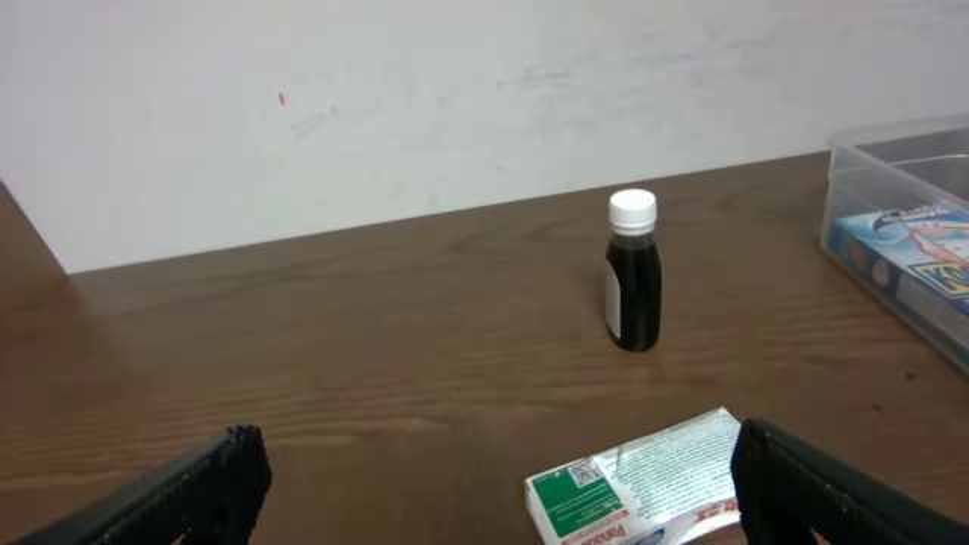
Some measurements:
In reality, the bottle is 3 centimeters wide.
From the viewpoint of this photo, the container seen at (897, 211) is 33 centimeters away.
